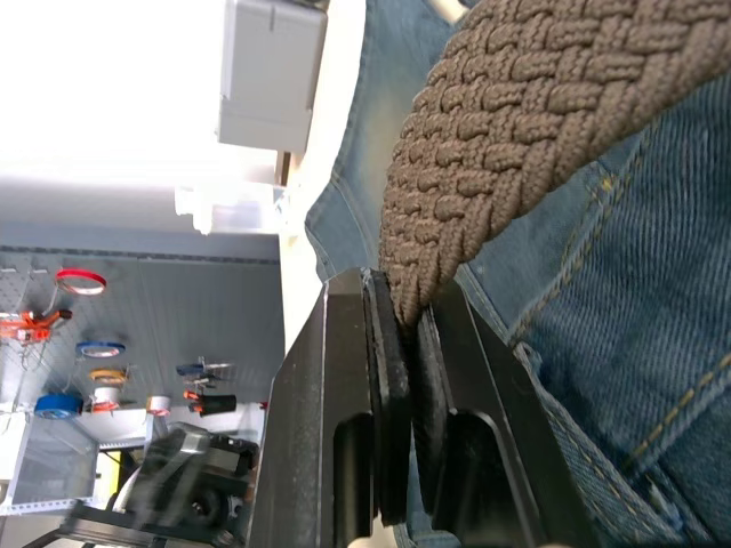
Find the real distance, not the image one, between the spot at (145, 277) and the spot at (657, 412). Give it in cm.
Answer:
Approximately 91.8 centimeters.
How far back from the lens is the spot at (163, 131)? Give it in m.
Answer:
Approximately 0.801 meters.
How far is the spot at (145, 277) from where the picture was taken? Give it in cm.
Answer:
Approximately 88.2 centimeters.
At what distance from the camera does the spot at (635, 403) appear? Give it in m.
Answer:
Approximately 0.124 meters.
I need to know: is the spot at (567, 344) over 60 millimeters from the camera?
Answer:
Yes.
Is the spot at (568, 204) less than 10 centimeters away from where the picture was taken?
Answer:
No.
